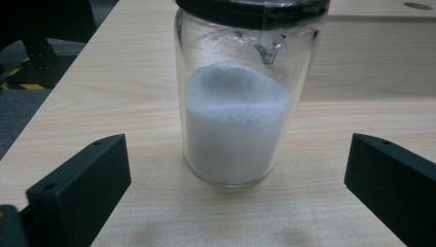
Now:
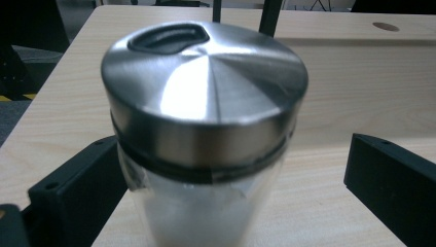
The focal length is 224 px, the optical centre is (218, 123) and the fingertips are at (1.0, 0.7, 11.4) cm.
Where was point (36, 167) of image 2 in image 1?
[84, 102]
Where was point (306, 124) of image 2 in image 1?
[331, 81]
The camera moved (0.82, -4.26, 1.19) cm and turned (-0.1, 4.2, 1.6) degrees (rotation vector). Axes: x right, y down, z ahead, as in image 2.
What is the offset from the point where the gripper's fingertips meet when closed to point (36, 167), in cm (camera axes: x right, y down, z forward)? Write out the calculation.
In image 1: (84, 102)
Lens distortion: small
Without the rotation = (84, 102) rotated by (0.1, -4.2, -1.6) degrees = (60, 105)
Shift in y = 105 − 167 = -62 px
Pixels from centre = 105 − 123 = -18 px
Depth = (focal length × move down − pixels from centre × move ahead) / shift = (224 × (-4.26) − (-18) × 1.19) / (-62) = (-954.24 − (-21.42)) / (-62) = -932.82 / (-62) = 15.0 cm
Right of the camera = (x − centre x) × depth / focal length = (36 − 218) × 15.0 / 224 = -12.2 cm
Down from the camera = (y − centre y) × depth / focal length = (167 − 123) × 15.0 / 224 = 2.9 cm
Offset = (right, down, depth) − fingertips = (-12.2, 2.9, 15.0) − (1.0, 0.7, 11.4) = (-13.2, 2.2, 3.6) cm
Would closing now pinch that exact spot? no
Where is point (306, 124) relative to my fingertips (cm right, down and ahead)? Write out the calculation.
In image 1: (331, 81)
Lens distortion: small
Without the rotation = (331, 81) rotated by (0.1, -4.2, -1.6) degrees = (310, 79)
Shift in y = 79 − 124 = -45 px
Pixels from centre = 79 − 123 = -44 px
Depth = (focal length × move down − pixels from centre × move ahead) / shift = (224 × (-4.26) − (-44) × 1.19) / (-45) = (-954.24 − (-52.36)) / (-45) = -901.88 / (-45) = 20.0 cm
Right of the camera ≈ 8.0 cm
Down from the camera ≈ 0.0 cm
Offset = (right, down, depth) − fingertips = (8.0, 0.0, 20.0) − (1.0, 0.7, 11.4) = (7.0, -0.7, 8.6) cm
Would closing now pinch that exact spot? no
